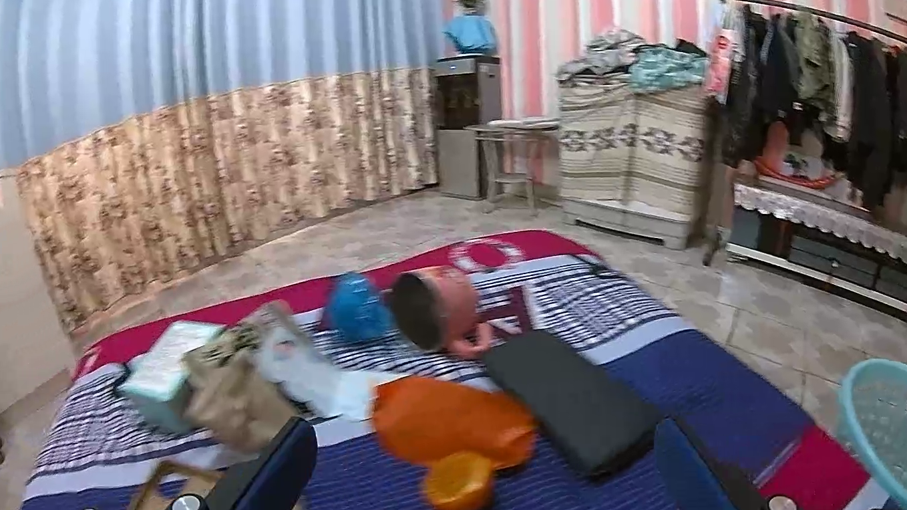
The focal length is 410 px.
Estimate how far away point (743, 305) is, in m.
1.429
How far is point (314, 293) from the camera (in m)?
0.461
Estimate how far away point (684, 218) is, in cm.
184.2
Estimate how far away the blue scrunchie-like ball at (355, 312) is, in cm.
39.8
